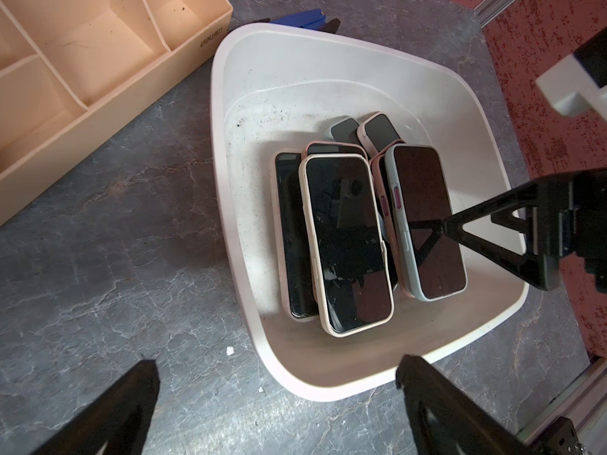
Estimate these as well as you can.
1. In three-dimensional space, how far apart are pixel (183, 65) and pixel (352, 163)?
Approximately 7.1 inches.
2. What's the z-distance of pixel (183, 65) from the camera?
Approximately 8.9 inches.
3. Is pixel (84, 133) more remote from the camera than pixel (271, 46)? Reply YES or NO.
NO.
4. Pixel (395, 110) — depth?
Approximately 14.8 inches.
